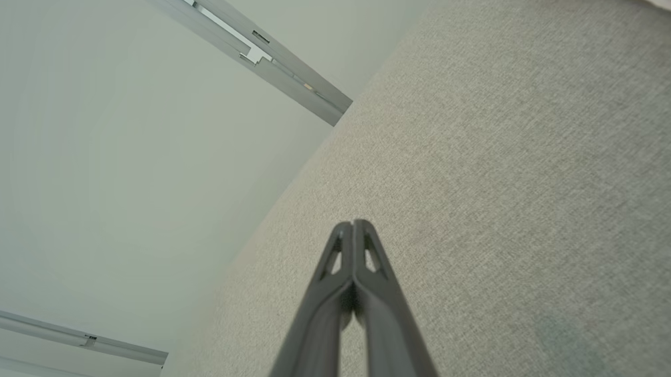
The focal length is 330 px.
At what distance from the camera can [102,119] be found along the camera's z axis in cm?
50.7

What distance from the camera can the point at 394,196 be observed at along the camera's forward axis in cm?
25.6

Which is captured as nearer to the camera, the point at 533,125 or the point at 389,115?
the point at 533,125

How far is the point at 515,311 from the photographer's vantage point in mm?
151

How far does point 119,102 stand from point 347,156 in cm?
37.8

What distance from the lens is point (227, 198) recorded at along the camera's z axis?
67.1 cm

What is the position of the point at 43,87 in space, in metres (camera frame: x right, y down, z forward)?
(-0.420, -0.145, 0.473)

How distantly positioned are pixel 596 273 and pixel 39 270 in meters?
0.881

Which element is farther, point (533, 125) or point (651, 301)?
point (533, 125)

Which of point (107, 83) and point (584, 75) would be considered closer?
point (584, 75)

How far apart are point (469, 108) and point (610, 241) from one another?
0.431ft

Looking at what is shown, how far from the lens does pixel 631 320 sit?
0.118m

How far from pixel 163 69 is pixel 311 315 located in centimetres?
53.2

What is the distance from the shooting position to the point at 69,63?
18.27 inches

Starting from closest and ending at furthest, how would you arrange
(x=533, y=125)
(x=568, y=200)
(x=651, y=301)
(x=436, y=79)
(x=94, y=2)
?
(x=651, y=301)
(x=568, y=200)
(x=533, y=125)
(x=436, y=79)
(x=94, y=2)

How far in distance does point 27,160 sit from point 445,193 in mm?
632

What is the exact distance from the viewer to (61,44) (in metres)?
0.452

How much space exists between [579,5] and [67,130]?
0.637 m

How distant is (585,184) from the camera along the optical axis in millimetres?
151

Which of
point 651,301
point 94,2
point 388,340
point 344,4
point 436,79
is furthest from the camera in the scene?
point 344,4

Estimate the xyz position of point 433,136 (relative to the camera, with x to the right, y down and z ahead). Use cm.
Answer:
(7.5, -3.9, 25.4)

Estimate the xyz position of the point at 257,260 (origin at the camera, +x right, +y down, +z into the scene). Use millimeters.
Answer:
(-103, 96, 436)

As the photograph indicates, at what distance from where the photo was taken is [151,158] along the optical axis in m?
0.569
